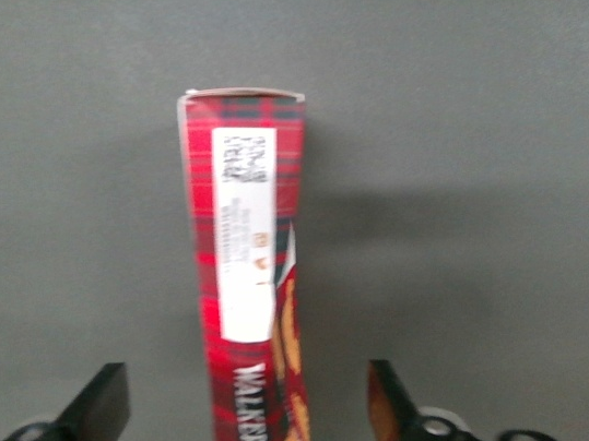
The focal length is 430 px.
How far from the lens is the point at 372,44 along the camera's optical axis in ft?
0.741

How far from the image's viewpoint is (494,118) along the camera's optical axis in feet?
0.777

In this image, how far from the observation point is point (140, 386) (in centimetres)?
26.0

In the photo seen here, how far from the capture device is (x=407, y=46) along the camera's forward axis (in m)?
0.227

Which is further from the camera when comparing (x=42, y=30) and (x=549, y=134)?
(x=549, y=134)

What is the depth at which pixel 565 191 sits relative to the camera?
0.810 ft

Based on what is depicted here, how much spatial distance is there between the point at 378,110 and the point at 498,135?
6.9cm

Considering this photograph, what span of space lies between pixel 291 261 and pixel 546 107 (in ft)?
0.592

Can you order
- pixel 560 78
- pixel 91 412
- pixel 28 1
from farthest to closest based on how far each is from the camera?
pixel 560 78, pixel 28 1, pixel 91 412

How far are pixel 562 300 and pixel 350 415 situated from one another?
148 mm

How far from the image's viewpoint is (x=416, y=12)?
22.4cm

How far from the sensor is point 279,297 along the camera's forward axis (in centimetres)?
14.5

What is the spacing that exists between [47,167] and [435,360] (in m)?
0.256

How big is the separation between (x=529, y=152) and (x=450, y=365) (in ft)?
0.442

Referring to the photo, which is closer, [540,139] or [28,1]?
[28,1]

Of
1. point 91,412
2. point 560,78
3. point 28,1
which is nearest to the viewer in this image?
point 91,412

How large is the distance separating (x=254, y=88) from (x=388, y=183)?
91 mm

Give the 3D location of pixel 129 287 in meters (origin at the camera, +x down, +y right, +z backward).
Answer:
(0.040, -0.098, -0.247)

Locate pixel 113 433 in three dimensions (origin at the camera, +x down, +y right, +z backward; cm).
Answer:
(6.9, -5.9, -13.2)

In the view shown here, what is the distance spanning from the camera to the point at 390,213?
0.803 feet

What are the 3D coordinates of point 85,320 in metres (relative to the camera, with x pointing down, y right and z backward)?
(0.061, -0.127, -0.249)

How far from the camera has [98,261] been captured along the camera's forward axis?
0.242m
